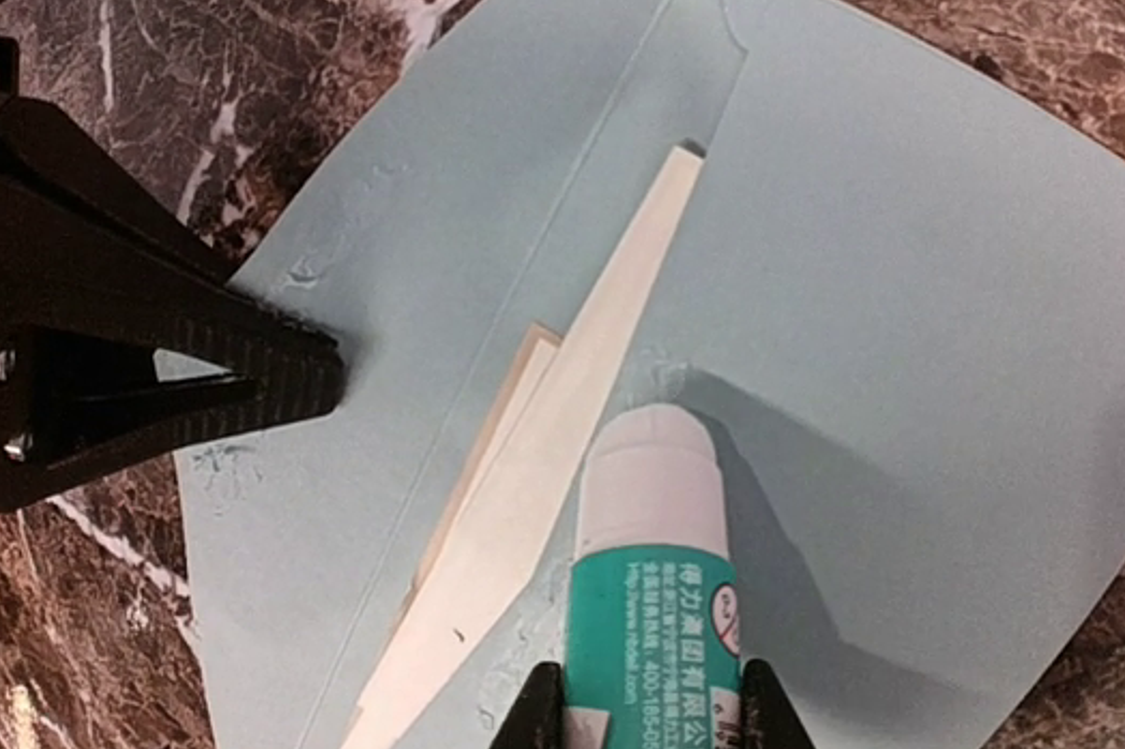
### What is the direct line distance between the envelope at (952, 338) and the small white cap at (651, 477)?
Approximately 0.05 m.

